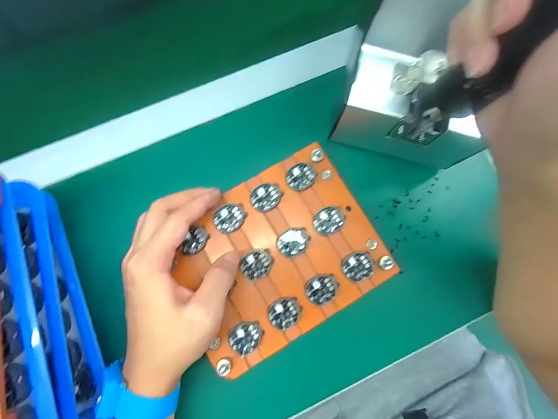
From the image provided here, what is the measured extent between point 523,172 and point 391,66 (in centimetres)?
12.6

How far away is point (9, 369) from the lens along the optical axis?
19.8cm

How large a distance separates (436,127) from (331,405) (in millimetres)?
347

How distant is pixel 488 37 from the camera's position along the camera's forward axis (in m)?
0.144

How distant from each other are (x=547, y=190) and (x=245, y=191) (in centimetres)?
22.1

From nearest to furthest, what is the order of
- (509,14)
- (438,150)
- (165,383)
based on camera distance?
(509,14) < (165,383) < (438,150)

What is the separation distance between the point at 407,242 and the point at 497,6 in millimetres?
207

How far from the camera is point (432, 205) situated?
309mm

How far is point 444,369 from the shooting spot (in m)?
0.379

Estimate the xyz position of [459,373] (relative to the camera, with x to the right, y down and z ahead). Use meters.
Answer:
(0.228, 0.207, 0.379)

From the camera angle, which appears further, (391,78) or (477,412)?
(477,412)

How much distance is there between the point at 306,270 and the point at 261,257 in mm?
43

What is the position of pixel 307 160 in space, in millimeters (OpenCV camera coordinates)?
(28, -48, 291)

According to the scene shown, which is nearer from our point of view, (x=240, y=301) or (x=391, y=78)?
(x=391, y=78)

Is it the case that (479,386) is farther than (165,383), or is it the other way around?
(479,386)

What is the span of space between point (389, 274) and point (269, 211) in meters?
0.126

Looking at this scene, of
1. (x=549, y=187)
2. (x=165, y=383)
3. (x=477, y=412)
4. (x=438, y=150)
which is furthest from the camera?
(x=477, y=412)

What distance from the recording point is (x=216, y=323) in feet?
0.690

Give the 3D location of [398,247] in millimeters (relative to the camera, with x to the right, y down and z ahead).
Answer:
(118, 38, 296)

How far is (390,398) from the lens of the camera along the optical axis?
371 mm

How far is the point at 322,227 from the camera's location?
28.2 cm

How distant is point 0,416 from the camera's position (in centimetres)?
16.7

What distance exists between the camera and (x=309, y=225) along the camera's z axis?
0.283 metres
